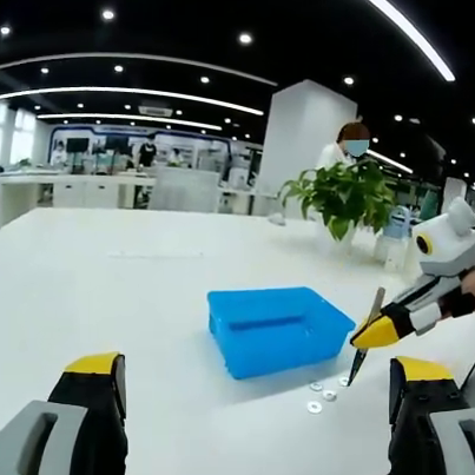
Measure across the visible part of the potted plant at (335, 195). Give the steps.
True span ≈ 23.8 cm
Edges: (321, 167), (354, 231)
Apparent span = √((354 - 321)² + (231 - 167)²) = 72 px
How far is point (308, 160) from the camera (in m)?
3.039
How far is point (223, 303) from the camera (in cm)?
33.0
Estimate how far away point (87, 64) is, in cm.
241.3
